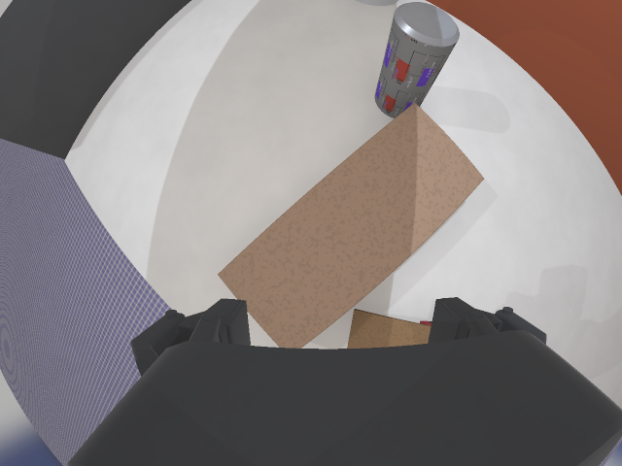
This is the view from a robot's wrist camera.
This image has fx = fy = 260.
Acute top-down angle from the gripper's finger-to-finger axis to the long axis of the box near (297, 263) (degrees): 42 degrees
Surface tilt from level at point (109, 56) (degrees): 90 degrees
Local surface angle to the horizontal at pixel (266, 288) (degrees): 0 degrees
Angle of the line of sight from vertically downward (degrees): 6 degrees
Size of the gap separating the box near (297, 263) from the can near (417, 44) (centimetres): 0.6 centimeters
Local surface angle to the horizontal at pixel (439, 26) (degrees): 0 degrees
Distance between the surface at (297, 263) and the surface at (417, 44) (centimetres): 19.7 centimeters
